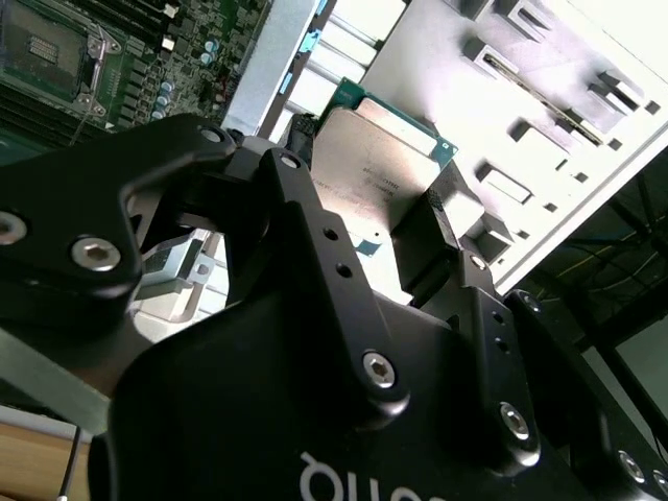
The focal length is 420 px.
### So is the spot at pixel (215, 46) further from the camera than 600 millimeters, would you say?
no

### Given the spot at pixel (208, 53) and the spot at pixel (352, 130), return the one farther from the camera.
the spot at pixel (208, 53)

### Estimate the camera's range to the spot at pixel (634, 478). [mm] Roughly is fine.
83 millimeters

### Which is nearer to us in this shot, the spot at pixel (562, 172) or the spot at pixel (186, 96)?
the spot at pixel (186, 96)

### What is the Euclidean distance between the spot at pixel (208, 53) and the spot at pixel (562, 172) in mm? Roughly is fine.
336 millimeters

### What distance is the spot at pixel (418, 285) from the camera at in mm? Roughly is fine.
140 millimeters

